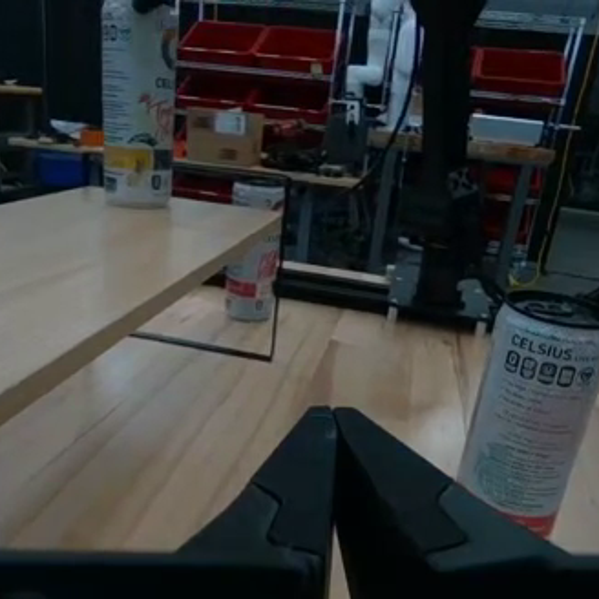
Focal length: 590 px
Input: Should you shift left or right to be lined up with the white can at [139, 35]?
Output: left
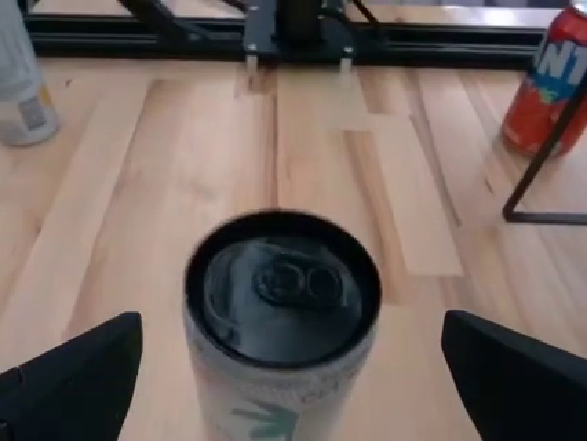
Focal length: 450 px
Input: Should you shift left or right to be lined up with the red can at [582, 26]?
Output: right
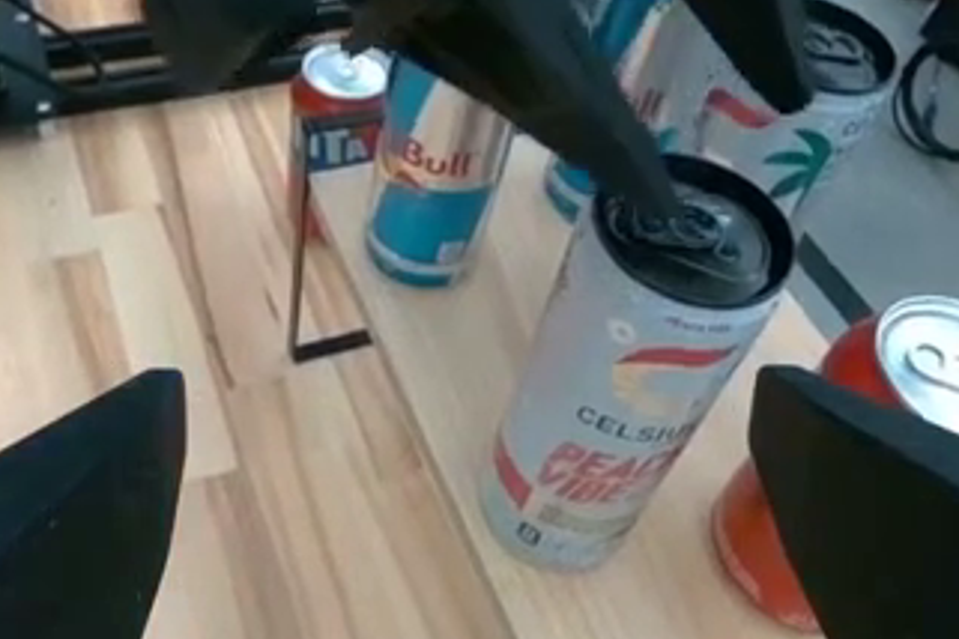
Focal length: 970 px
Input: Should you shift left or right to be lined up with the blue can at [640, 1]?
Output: right
